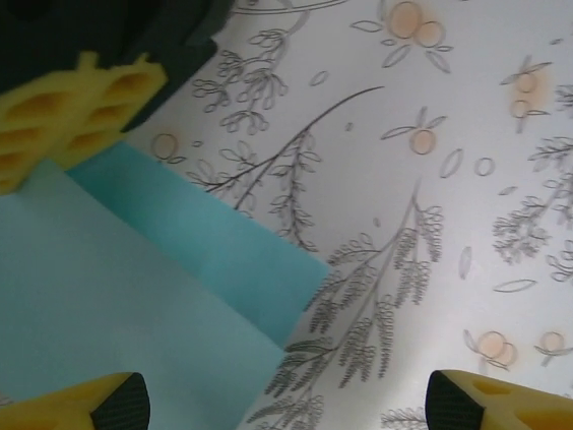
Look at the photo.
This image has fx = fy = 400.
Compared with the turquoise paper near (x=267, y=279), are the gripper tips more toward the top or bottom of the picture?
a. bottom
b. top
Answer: a. bottom
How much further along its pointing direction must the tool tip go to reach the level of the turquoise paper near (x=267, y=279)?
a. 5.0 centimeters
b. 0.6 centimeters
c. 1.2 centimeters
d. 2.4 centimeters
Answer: a. 5.0 centimeters
